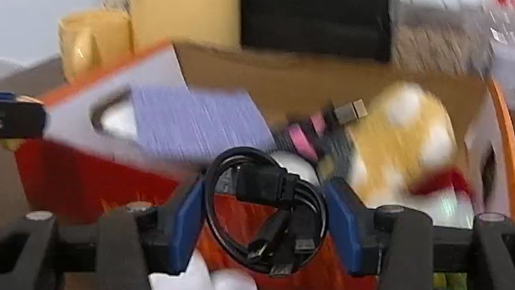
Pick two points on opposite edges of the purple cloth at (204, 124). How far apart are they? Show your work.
Real span ≈ 9.6 cm
Endpoints: (136, 122), (267, 126)
Span in the image = sqrt((267 - 136)^2 + (126 - 122)^2) = 131 px
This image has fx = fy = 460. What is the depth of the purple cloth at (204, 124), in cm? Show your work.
Distance = focal length * real span / span in the image = 460 * 9.6 / 131 = 33.7 cm
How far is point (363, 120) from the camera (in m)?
0.293
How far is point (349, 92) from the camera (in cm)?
42.5
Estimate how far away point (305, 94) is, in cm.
44.3
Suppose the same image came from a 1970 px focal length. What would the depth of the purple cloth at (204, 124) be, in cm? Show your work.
Distance = focal length * real span / span in the image = 1970 * 9.6 / 131 = 144.4 cm
